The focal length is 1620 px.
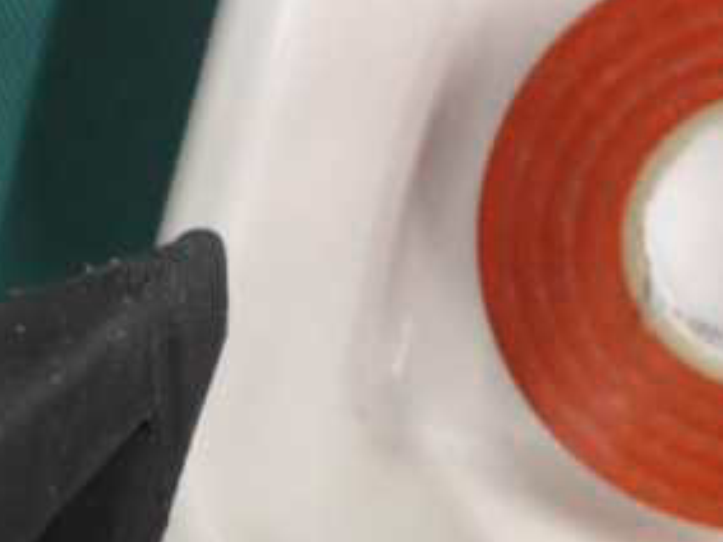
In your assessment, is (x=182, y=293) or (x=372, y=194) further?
(x=372, y=194)

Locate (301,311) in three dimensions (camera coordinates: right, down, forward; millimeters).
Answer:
(-7, 5, 198)

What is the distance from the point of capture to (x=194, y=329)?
14.2 centimetres

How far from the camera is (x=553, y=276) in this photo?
0.195 metres

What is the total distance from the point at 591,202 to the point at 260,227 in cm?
4.1

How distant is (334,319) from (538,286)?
0.092 feet

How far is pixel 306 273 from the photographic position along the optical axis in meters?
0.196

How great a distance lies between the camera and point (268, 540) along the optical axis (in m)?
0.188

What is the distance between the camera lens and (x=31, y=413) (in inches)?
3.92

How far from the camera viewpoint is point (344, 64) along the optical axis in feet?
0.617

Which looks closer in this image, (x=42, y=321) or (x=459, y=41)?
(x=42, y=321)

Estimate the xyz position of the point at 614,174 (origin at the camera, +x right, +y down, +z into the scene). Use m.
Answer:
(0.030, -0.012, 0.193)

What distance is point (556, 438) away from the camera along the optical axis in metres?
0.197

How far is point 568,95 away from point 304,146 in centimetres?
3.3

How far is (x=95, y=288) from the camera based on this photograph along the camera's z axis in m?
0.125

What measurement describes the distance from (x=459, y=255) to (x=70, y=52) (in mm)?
59

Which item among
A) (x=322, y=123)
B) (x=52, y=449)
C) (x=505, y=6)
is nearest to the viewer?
(x=52, y=449)

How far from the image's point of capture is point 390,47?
19.7 cm

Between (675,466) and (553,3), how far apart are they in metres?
0.060

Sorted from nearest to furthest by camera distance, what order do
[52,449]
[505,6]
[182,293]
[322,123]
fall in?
[52,449] < [182,293] < [322,123] < [505,6]

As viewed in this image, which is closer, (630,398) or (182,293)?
(182,293)

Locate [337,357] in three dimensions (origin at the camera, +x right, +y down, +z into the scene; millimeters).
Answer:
(-3, 11, 211)

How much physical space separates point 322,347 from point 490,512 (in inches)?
1.21
